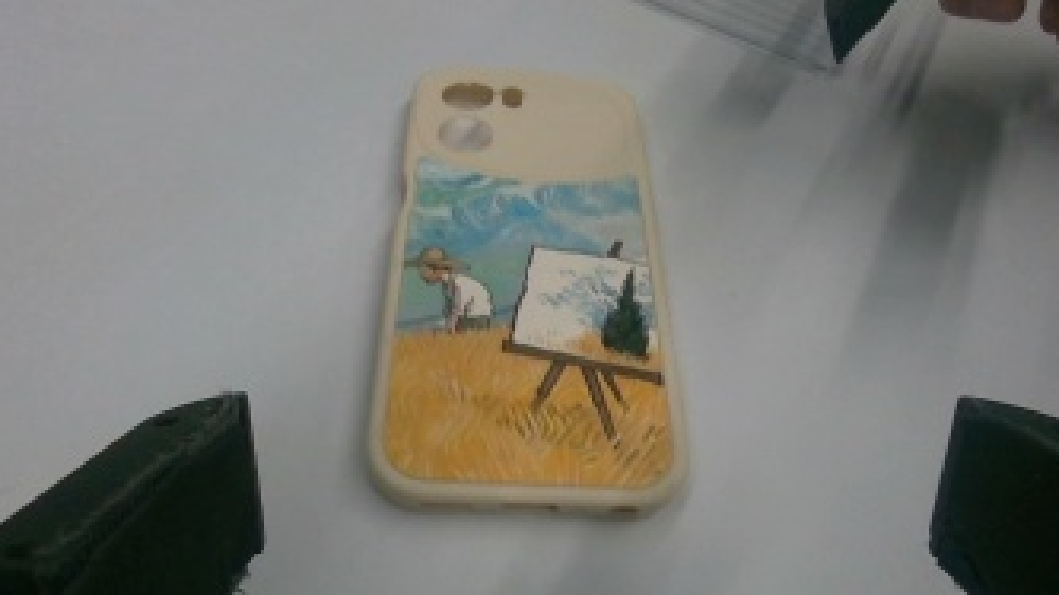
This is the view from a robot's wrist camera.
The phone case measures eight centimetres across.
Relative to the camera, the phone case sits at a depth of eighteen centimetres.
